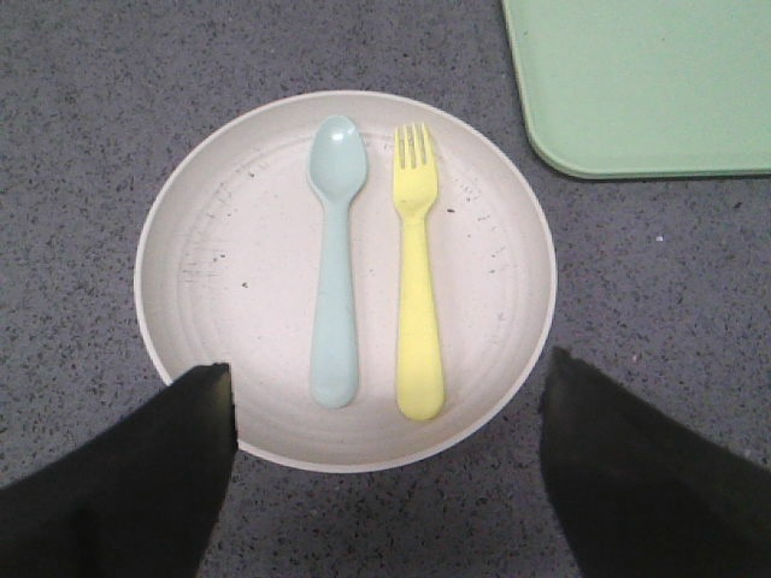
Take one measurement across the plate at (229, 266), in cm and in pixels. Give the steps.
Actual size ~ 19.5 cm
Opposite edges: (195, 149), (500, 410)
Size in pixels = sqrt((500 - 195)**2 + (410 - 149)**2) = 401 px
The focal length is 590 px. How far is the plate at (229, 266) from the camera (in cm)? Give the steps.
Depth = focal length * actual size / size in pixels = 590 * 19.5 / 401 = 28.7 cm
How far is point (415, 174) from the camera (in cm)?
32.2
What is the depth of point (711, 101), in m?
0.362
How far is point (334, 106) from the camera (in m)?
0.328
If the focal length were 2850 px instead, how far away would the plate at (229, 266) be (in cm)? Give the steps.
Depth = focal length * actual size / size in pixels = 2850 * 19.5 / 401 = 138.6 cm
